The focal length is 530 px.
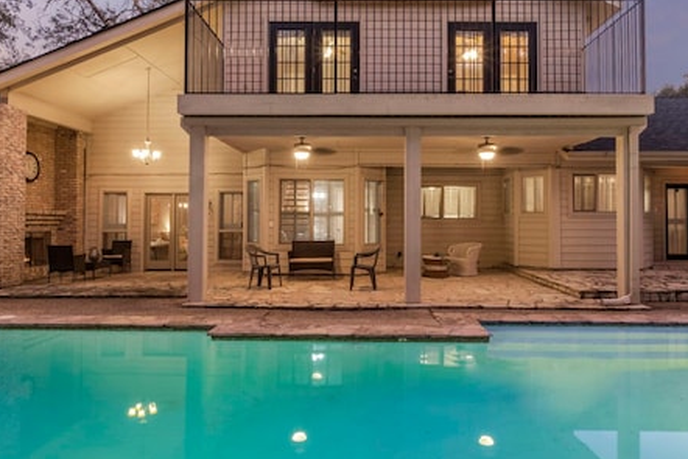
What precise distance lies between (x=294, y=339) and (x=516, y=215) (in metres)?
8.43

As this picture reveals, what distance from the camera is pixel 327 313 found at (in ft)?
27.4

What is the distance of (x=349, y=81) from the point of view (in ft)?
34.4

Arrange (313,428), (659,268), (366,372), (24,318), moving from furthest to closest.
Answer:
(659,268) → (24,318) → (366,372) → (313,428)

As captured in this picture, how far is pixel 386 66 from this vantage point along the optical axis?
10.4 m

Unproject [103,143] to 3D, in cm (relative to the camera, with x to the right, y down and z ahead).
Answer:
(-629, -225, 1399)

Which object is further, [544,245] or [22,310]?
[544,245]

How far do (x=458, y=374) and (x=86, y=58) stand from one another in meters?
8.95

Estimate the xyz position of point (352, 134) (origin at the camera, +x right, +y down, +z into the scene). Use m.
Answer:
(0.15, -1.56, 8.64)

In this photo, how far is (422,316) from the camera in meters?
7.93

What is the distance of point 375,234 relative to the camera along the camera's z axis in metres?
13.2

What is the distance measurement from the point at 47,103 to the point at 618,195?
38.4 ft

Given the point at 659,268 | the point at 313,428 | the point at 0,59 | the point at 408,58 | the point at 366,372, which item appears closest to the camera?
the point at 313,428

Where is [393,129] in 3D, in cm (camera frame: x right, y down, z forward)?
(81, -162, 857)

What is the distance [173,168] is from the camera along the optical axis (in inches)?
551

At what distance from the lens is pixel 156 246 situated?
1418cm

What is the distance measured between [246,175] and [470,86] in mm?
5867

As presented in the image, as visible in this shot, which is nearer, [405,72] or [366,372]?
[366,372]

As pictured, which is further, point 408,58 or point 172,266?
point 172,266

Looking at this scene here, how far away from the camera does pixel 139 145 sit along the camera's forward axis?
1387 centimetres

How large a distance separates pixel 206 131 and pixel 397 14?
15.2 ft

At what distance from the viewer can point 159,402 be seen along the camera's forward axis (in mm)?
4873

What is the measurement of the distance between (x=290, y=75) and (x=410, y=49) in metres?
2.45
